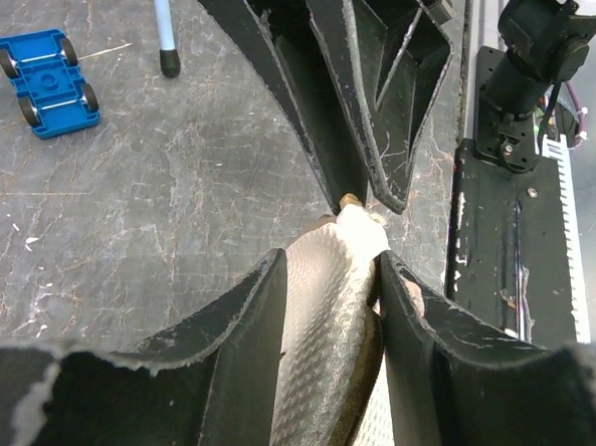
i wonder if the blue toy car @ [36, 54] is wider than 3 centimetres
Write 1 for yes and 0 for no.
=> 1
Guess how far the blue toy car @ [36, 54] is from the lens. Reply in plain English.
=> Looks like 38.6 centimetres.
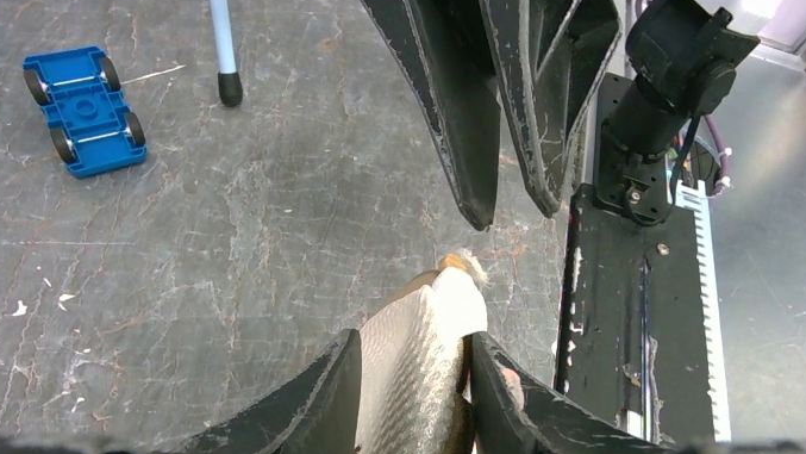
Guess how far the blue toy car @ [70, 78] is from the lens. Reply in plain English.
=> Looks like 38.2 centimetres.
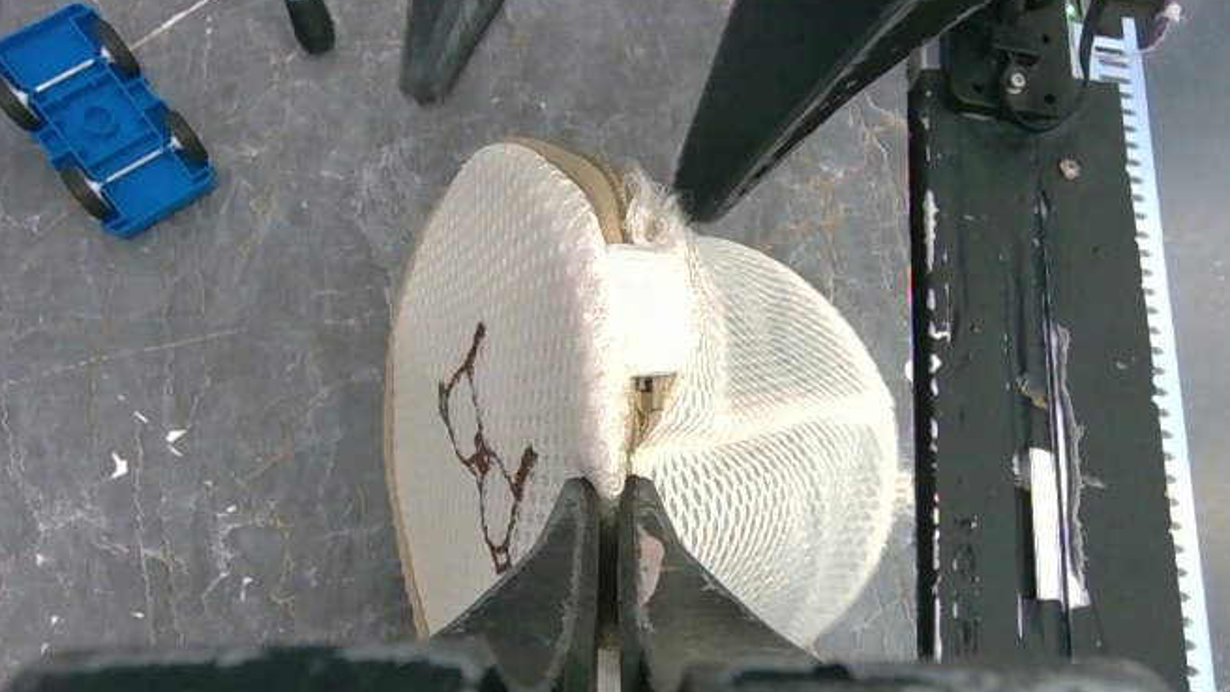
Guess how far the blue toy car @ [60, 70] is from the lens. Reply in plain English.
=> Looks like 35.9 centimetres.
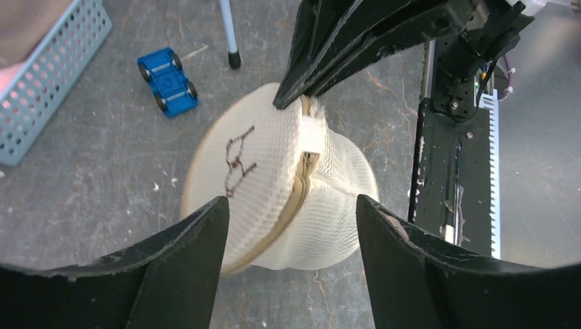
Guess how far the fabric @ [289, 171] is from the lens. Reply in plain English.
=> Looks like 17.5 centimetres.
